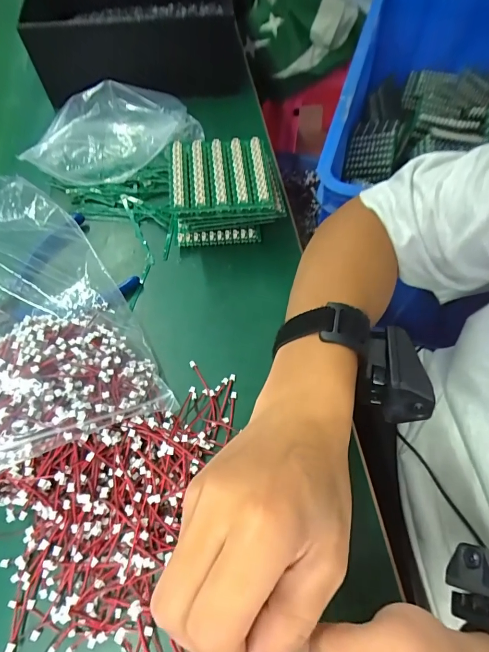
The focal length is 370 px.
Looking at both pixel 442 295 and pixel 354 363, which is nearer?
pixel 354 363

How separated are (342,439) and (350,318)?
0.082m

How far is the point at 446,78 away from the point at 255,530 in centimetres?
100.2

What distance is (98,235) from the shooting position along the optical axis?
1.228ft

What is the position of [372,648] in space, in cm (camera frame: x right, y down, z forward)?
(5.2, 13.0, 15.1)

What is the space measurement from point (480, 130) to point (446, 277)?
1.856 feet

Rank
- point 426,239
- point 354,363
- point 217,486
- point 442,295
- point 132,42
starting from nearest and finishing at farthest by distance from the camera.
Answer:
point 217,486, point 354,363, point 426,239, point 442,295, point 132,42

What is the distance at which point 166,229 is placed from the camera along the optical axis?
0.379 meters

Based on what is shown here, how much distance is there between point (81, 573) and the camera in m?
0.241

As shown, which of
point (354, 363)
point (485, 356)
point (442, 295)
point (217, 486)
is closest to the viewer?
point (217, 486)

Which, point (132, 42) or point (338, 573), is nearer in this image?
point (338, 573)

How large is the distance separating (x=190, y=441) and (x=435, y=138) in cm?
69.3

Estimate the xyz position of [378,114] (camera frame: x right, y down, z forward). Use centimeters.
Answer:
(28.7, -45.5, 80.3)

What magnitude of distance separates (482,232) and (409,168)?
0.082m

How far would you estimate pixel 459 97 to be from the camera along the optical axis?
770 millimetres

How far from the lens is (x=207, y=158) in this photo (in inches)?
13.58

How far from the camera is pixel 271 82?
3.613ft

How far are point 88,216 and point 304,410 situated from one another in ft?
1.029

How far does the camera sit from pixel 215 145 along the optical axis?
1.126 feet

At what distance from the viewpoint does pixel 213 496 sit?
0.500 ft

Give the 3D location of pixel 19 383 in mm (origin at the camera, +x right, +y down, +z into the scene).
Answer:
(-149, 38, 248)

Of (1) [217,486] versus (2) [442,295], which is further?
(2) [442,295]

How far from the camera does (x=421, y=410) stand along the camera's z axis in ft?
0.750
